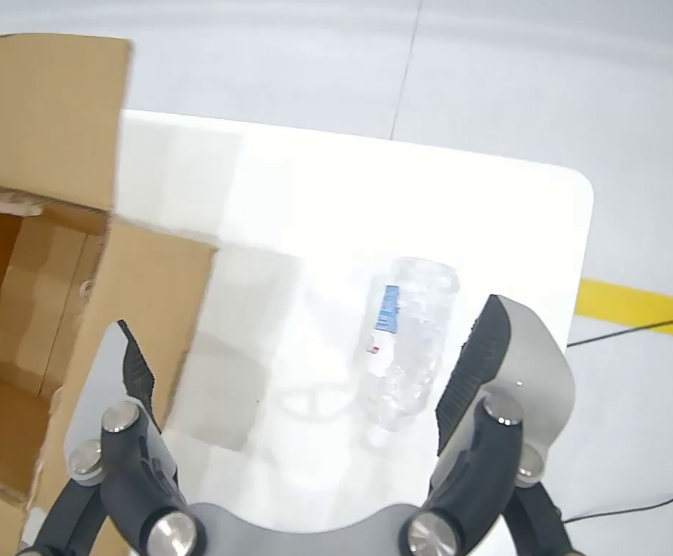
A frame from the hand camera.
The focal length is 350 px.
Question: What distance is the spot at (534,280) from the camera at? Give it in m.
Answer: Roughly 0.365 m.

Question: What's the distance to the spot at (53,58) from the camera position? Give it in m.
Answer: The spot at (53,58) sits about 0.245 m away.

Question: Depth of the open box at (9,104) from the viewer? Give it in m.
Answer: 0.257 m or so.

